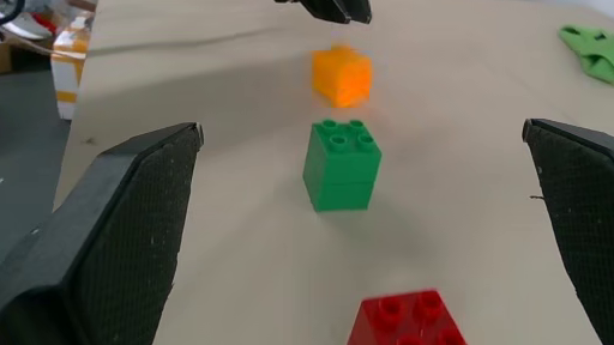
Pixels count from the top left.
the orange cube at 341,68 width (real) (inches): 1.8
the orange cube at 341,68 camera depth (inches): 13.8
